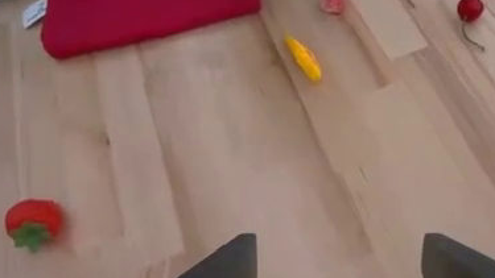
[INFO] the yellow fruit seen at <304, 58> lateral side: Left
